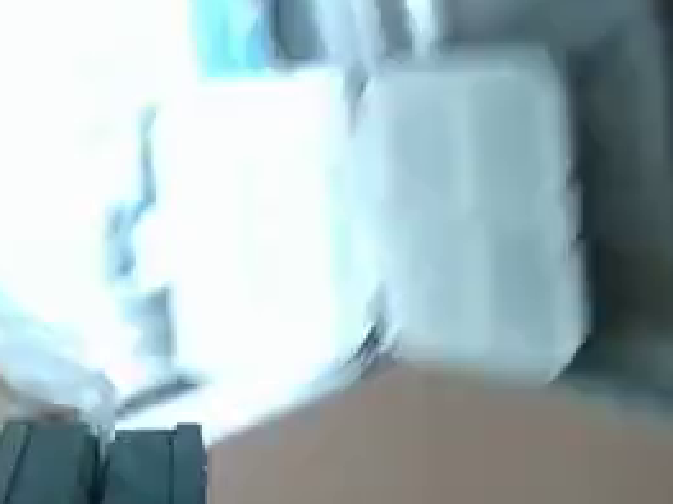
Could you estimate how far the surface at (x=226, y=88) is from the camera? Measured from the camera, the surface at (x=226, y=88) is 36.9 centimetres away.
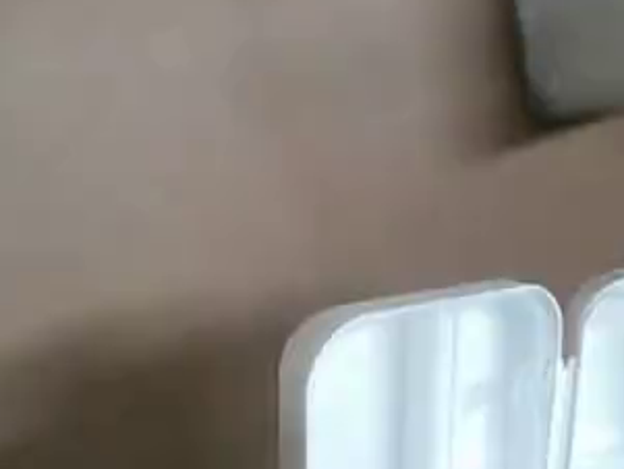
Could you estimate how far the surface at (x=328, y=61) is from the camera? Measured from the camera, the surface at (x=328, y=61) is 36.4 centimetres away.
